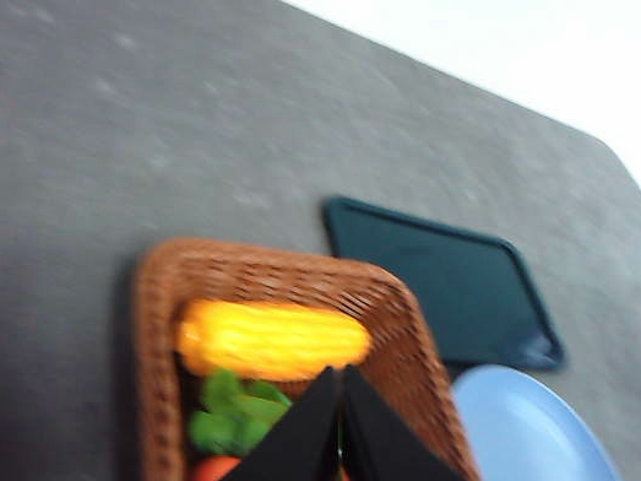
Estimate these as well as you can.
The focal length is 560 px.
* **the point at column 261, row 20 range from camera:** 26.5 inches
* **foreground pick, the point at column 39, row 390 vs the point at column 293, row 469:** the point at column 293, row 469
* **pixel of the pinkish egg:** not in view
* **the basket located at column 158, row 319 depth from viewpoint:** 11.0 inches
